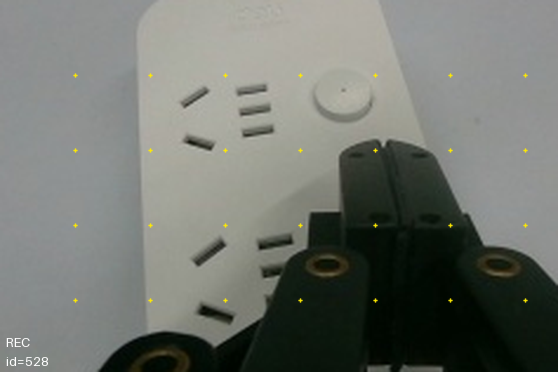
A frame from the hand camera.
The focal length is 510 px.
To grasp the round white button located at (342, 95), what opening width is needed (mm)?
15
